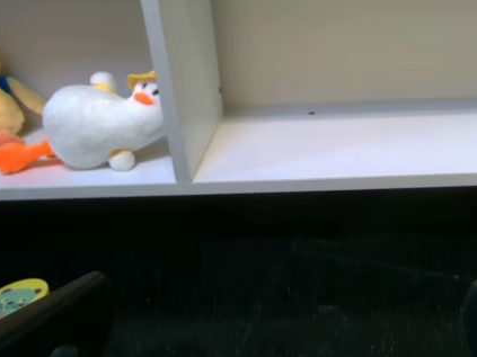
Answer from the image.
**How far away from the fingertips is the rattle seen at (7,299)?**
About 12.7 in.

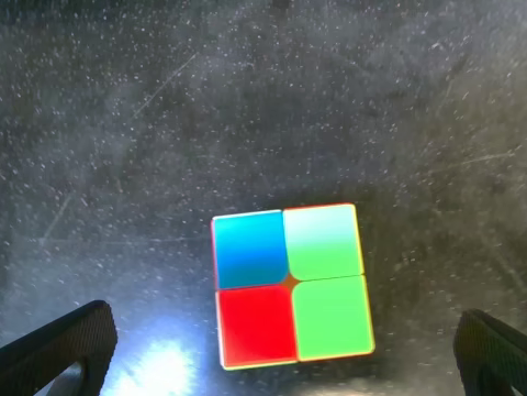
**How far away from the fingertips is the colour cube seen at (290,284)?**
About 0.8 in.

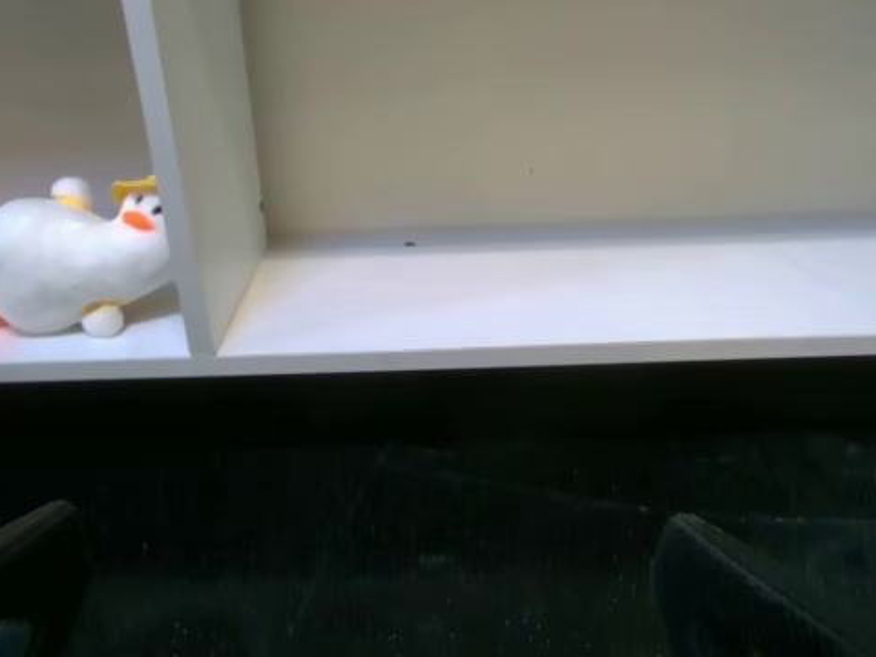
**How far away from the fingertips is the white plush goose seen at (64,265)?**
About 11.0 in.

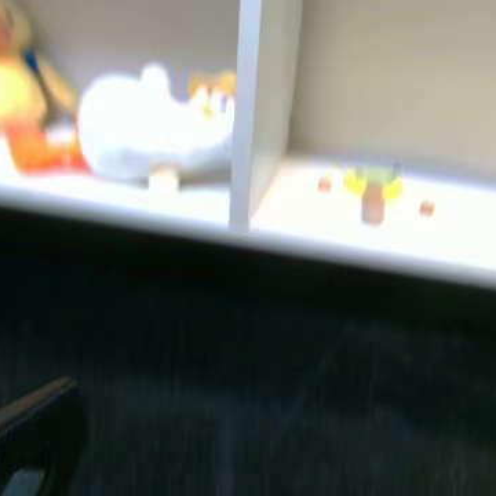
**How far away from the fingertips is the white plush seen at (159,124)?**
About 10.2 in.

